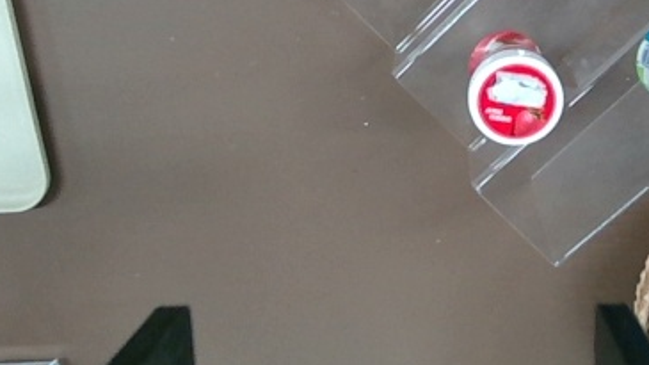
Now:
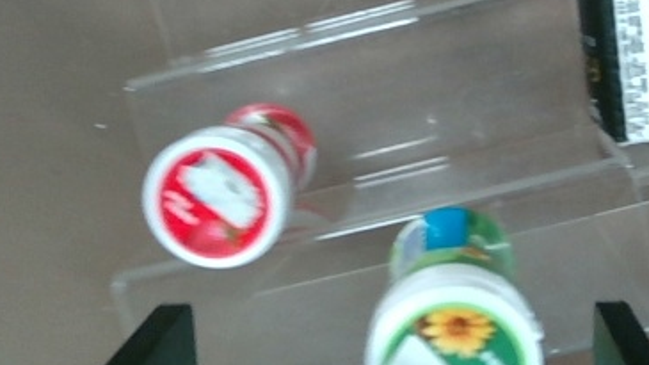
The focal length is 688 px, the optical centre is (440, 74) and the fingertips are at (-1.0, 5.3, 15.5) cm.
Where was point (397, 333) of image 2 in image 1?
out of view
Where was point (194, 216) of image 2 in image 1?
[509, 115]
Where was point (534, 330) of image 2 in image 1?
out of view
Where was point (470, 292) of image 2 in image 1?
out of view
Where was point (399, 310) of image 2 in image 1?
out of view
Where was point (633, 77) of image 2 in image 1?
out of view
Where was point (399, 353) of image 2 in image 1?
out of view
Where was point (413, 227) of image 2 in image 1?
[643, 49]
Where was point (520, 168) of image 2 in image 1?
out of view
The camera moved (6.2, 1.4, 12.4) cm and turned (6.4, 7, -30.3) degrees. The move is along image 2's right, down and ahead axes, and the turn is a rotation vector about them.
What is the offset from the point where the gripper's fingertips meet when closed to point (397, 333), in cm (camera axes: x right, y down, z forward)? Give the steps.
Same point in image 1: out of view, so can't triangulate
Estimated depth ≈ 21.0 cm
Right of the camera = (x - centre x) · depth / focal length = (397 - 440) · 21.0 / 688 = -1.3 cm
Down from the camera = (y - centre y) · depth / focal length = (333 - 74) · 21.0 / 688 = 7.9 cm
From the fingertips = (right, down, depth) - fingertips = (-1.3, 7.9, 21.0) - (-1.0, 5.3, 15.5) = (-0.3, 2.6, 5.5) cm
Would the fingertips close on that exact spot? no
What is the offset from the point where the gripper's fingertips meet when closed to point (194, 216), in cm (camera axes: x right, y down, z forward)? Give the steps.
Same point in image 1: (509, 115)
Lens distortion: small
With the camera's turn undone = (509, 115) rotated by (-6.4, -7, 30.3) degrees = (378, 197)
Shift in x = 378 - 194 = 184 px
Pixels from centre = 378 - 440 = -62 px
Depth = (focal length · move right - pixels from centre · move ahead) / shift = (688 · 6.2 - (-62) · 12.4) / 184 = (4265.6 - (-768.8)) / 184 = 5034.4 / 184 = 27.4 cm
Right of the camera = (x - centre x) · depth / focal length = (194 - 440) · 27.4 / 688 = -9.8 cm
Down from the camera = (y - centre y) · depth / focal length = (216 - 74) · 27.4 / 688 = 5.7 cm
From the fingertips = (right, down, depth) - fingertips = (-9.8, 5.7, 27.4) - (-1.0, 5.3, 15.5) = (-8.8, 0.4, 11.9) cm
Would the fingertips close on that exact spot? no
